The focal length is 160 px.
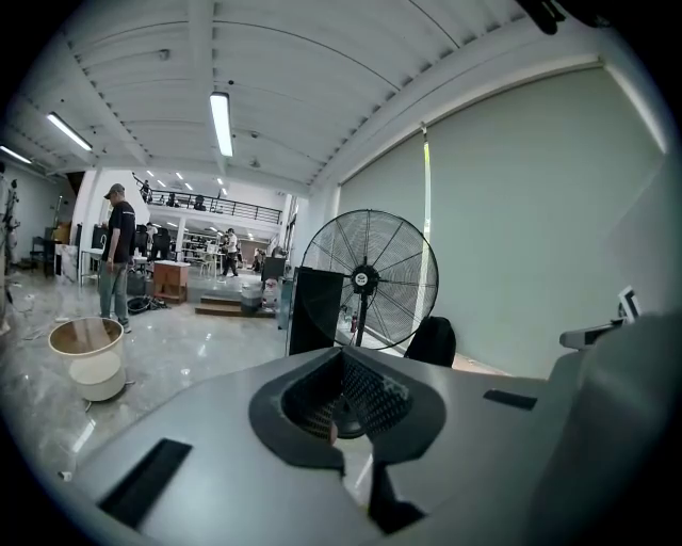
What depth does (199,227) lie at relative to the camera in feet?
16.774

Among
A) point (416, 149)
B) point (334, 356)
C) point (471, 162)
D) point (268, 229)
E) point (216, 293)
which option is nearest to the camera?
point (334, 356)

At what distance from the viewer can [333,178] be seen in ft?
8.717

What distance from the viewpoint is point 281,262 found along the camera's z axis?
351.2 centimetres

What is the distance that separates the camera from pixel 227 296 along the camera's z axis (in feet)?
8.997

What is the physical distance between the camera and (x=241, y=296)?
101.40 inches

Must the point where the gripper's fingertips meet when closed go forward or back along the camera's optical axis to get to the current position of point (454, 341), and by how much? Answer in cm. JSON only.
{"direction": "forward", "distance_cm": 68.6}

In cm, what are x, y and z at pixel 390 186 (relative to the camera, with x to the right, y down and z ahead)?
(55.7, -91.6, 156.4)

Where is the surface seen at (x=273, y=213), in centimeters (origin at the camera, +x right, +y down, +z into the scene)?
(-259.8, -230.4, 596.8)

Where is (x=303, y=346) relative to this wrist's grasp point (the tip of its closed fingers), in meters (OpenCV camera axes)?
(-0.307, 0.577, 1.163)

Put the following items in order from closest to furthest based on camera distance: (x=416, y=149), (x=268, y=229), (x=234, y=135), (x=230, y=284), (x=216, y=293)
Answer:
(x=416, y=149)
(x=234, y=135)
(x=216, y=293)
(x=230, y=284)
(x=268, y=229)

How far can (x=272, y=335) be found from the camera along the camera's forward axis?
6.908ft

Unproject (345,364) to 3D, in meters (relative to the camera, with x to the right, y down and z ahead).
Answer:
(0.005, 0.060, 0.095)

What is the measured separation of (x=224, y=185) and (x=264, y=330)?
6098 mm

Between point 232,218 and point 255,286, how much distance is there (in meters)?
4.498

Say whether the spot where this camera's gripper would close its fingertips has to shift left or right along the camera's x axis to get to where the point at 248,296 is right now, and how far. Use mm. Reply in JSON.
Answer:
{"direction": "left", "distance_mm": 1556}

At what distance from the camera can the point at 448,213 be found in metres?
1.003

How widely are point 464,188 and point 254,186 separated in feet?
11.791

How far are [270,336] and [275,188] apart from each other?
2.942 meters

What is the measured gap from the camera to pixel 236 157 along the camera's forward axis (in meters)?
2.274

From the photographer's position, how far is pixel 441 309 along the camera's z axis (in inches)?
39.28

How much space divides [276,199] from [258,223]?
124.4 cm

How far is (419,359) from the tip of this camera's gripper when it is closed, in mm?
1080

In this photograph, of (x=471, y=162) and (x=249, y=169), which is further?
(x=249, y=169)

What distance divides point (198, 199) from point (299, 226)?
5.229m

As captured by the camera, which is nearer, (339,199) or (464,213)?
(464,213)

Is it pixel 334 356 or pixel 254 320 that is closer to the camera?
pixel 334 356
